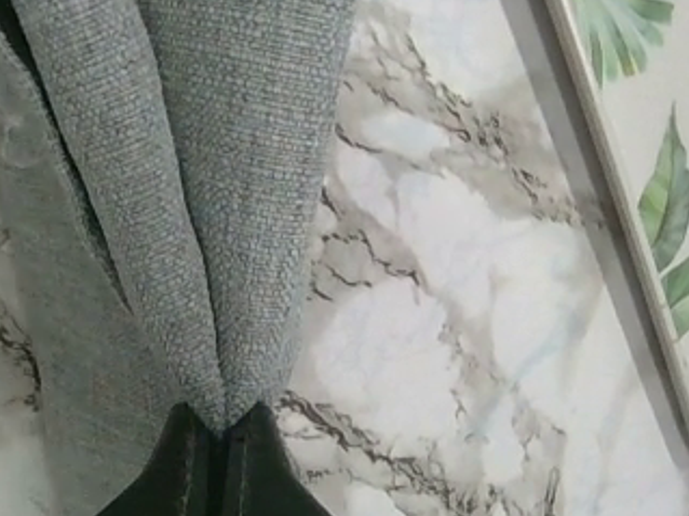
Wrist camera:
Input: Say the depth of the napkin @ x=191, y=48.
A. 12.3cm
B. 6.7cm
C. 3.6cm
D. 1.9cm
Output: A
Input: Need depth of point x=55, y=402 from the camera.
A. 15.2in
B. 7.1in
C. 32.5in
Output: B
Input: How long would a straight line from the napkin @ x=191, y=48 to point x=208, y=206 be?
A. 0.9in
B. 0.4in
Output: A
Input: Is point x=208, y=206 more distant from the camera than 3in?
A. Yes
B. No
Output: A
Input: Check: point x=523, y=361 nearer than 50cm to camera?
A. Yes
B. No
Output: A
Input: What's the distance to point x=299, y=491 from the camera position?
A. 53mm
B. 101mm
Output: B
